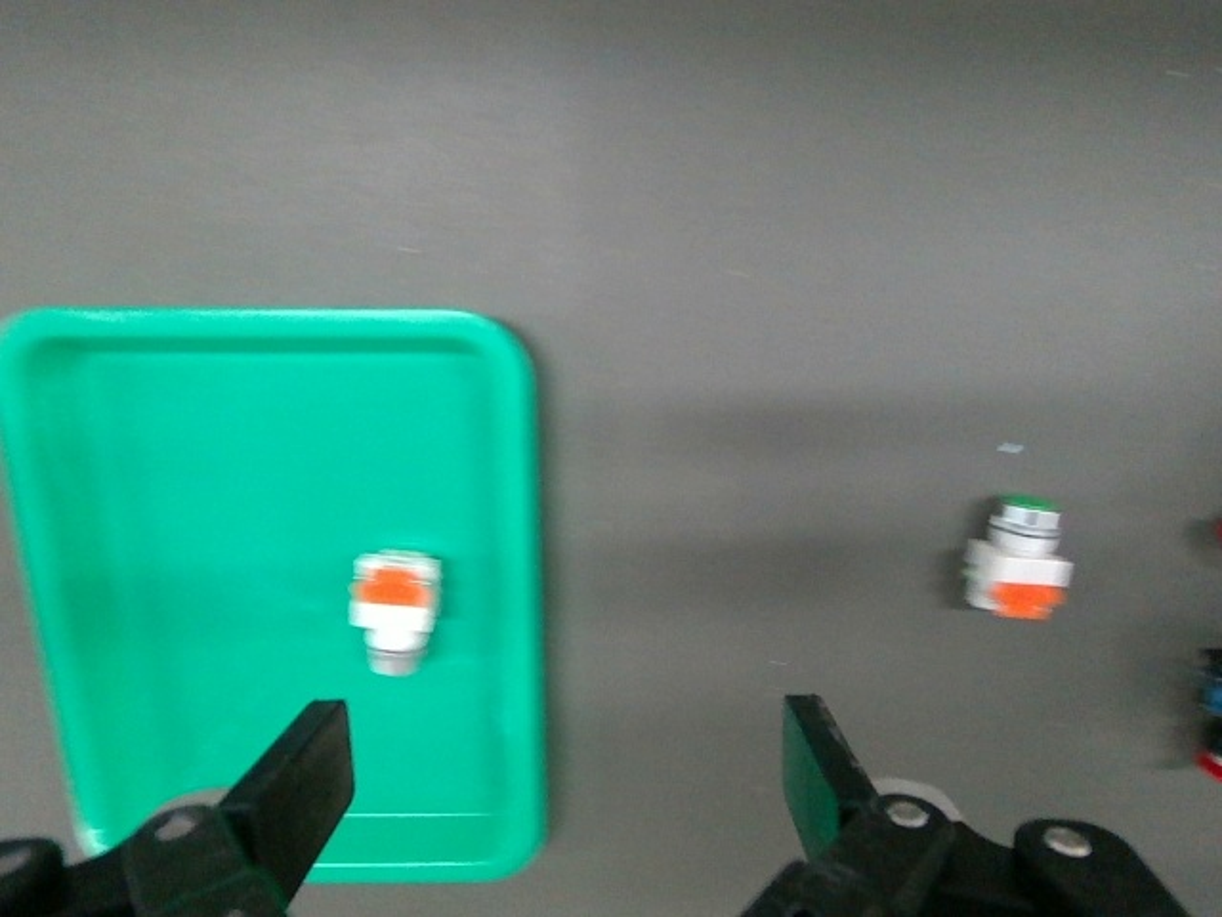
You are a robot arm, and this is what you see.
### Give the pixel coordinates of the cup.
not found

